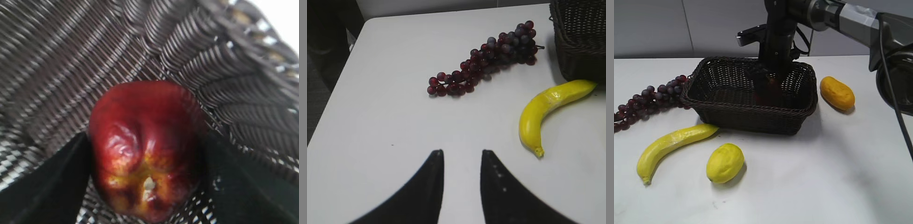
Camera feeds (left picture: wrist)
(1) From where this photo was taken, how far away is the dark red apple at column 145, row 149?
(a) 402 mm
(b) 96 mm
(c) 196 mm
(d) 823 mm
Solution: b
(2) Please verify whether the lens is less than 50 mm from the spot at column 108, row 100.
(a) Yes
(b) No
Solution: b
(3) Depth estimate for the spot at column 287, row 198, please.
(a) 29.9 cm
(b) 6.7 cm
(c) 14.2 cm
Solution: b
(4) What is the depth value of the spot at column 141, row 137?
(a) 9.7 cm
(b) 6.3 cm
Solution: a
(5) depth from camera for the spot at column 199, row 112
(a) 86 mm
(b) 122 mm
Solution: b
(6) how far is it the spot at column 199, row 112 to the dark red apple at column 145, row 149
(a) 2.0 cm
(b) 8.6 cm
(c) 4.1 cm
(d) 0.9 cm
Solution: c
